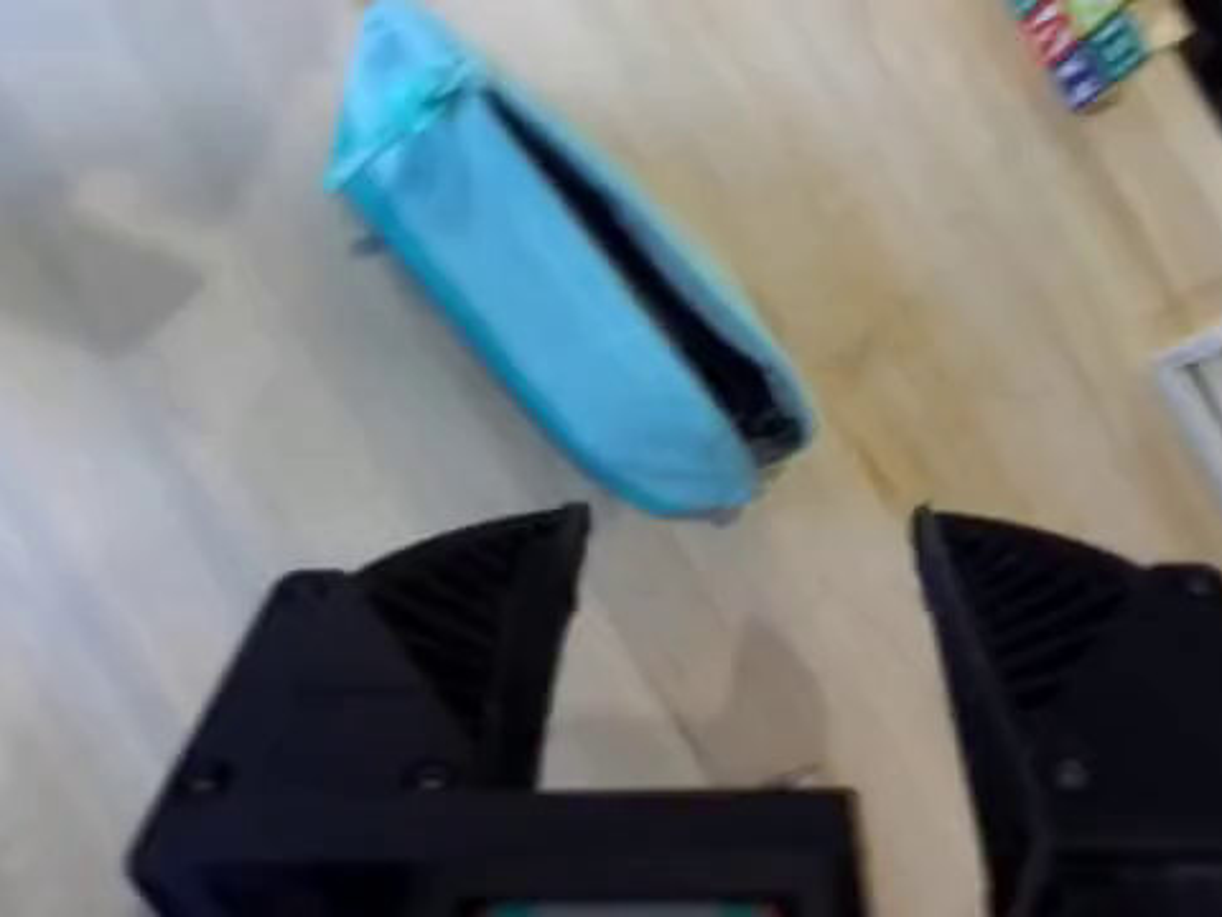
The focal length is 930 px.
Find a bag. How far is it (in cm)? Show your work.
Pixel: (619, 340)
Endpoints: (353, 73), (759, 480)
Size in the image = sqrt((759 - 353)**2 + (480 - 73)**2) = 575 px
True size ~ 22.4 cm
Distance from the camera = focal length * true size / size in the image = 930 * 22.4 / 575 = 36.2 cm
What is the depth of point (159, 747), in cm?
33.3
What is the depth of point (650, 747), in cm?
38.6
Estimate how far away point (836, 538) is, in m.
0.429
